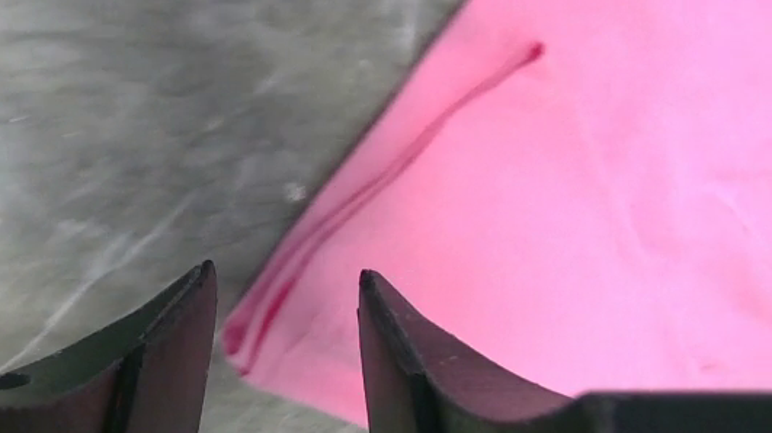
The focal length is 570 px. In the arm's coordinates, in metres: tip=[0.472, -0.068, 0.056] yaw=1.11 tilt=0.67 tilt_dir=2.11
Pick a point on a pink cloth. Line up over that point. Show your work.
Pink cloth: at (561, 188)
Going straight down, the gripper lands at: (244, 230)
Gap right in the picture ≈ 0.130 m
Gap up in the picture ≈ 0.001 m
Picture right, in the arm's axes = (cos(yaw), sin(yaw)) = (cos(1.11), sin(1.11)) = (0.445, 0.896)
Picture up, in the arm's axes = (-sin(yaw), cos(yaw)) = (-0.896, 0.445)
Move = gap right · picture right + gap up · picture up = 0.130 · (0.445, 0.896) + 0.001 · (-0.896, 0.445) = (0.057, 0.117) m
New position = tip + move = (0.472, -0.068) + (0.057, 0.117) = (0.529, 0.049) m
Distance to move = √(0.057² + 0.117²) = 0.130 m
Lined up before the move (within 0.02 m)? 0.130 ≥ 0.02, so no
